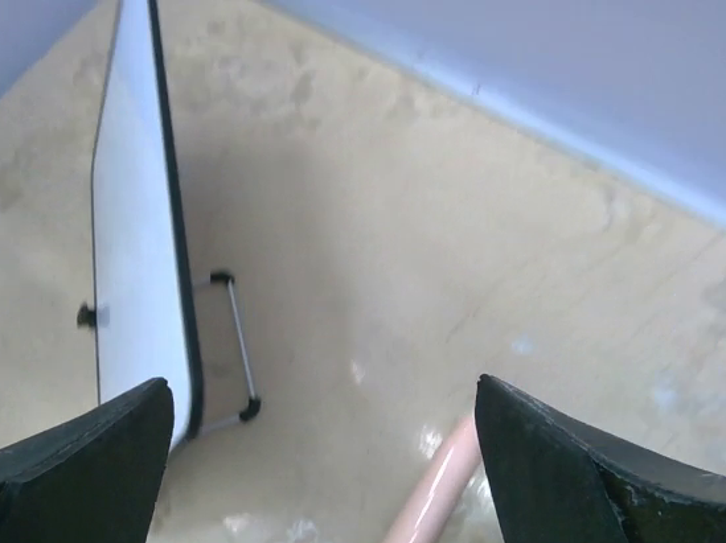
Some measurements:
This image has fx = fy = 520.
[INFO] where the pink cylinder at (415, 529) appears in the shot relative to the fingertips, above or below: Below
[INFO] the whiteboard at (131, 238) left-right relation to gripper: Left
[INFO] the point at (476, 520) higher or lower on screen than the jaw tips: Lower
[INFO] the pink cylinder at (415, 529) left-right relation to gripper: Right
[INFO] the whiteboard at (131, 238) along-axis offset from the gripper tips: 7.7 inches
